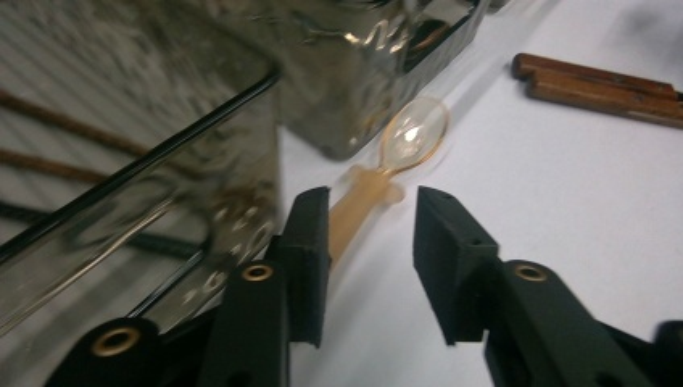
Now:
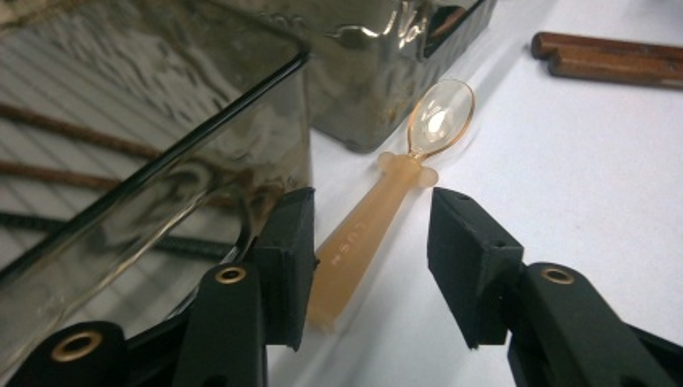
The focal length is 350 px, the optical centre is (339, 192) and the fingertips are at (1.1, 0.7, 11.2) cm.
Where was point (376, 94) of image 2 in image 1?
[352, 104]
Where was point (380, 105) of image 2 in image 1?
[357, 116]
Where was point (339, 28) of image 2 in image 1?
[318, 34]
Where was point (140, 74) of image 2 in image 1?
[120, 64]
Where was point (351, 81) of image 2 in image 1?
[329, 90]
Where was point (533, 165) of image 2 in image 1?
[500, 184]
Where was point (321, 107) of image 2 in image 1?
[298, 111]
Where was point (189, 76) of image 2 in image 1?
[168, 72]
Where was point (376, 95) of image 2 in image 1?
[352, 106]
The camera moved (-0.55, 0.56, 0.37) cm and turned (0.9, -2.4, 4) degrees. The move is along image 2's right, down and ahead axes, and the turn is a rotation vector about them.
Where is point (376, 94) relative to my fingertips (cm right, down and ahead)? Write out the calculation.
In image 1: (352, 104)
Lens distortion: small
Corrected for the turn = (352, 104) rotated by (-0.9, 2.4, -4) degrees = (361, 108)
Shift in x = 361 - 376 = -15 px
Pixels from centre = 361 - 339 = 22 px
Depth = (focal length · move right - pixels from centre · move ahead) / shift = (350 · (-0.55) - 22 · 0.37) / (-15) = (-192.5 - 8.14) / (-15) = -200.64 / (-15) = 13.4 cm
Right of the camera = (x - centre x) · depth / focal length = (376 - 339) · 13.4 / 350 = 1.4 cm
Down from the camera = (y - centre y) · depth / focal length = (94 - 192) · 13.4 / 350 = -3.8 cm
Offset = (right, down, depth) - fingertips = (1.4, -3.8, 13.4) - (1.1, 0.7, 11.2) = (0.3, -4.5, 2.2) cm
Would the fingertips close on that exact spot? no
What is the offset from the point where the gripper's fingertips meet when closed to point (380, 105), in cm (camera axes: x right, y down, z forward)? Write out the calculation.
In image 1: (357, 116)
Lens distortion: small
Corrected for the turn = (357, 116) rotated by (-0.9, 2.4, -4) degrees = (366, 120)
Shift in y = 120 - 105 = 15 px
Pixels from centre = 120 - 192 = -72 px
Depth = (focal length · move down - pixels from centre · move ahead) / shift = (350 · 0.56 - (-72) · 0.37) / 15 = (196 - (-26.64)) / 15 = 222.64 / 15 = 14.8 cm
Right of the camera = (x - centre x) · depth / focal length = (380 - 339) · 14.8 / 350 = 1.7 cm
Down from the camera = (y - centre y) · depth / focal length = (105 - 192) · 14.8 / 350 = -3.7 cm
Offset = (right, down, depth) - fingertips = (1.7, -3.7, 14.8) - (1.1, 0.7, 11.2) = (0.6, -4.4, 3.6) cm
Would the fingertips close on that exact spot? no
